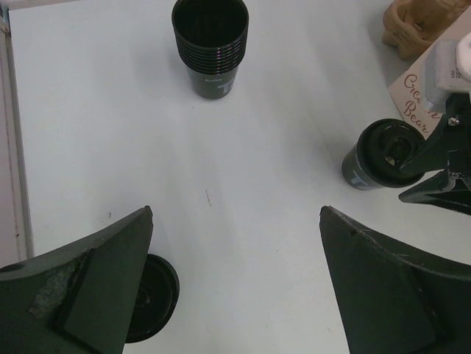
The cup at (210, 27) lies roughly 12.3 inches from the fingertips.
